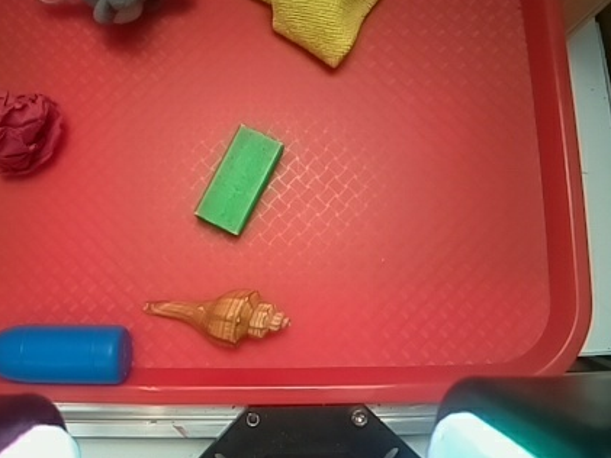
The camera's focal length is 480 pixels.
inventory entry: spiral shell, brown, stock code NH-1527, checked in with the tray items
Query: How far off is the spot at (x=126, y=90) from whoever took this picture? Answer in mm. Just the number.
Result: 298
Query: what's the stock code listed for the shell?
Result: the shell's stock code is NH-1527.
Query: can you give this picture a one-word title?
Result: assortment
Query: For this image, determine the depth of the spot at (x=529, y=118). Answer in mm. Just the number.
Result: 320
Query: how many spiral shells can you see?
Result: just one
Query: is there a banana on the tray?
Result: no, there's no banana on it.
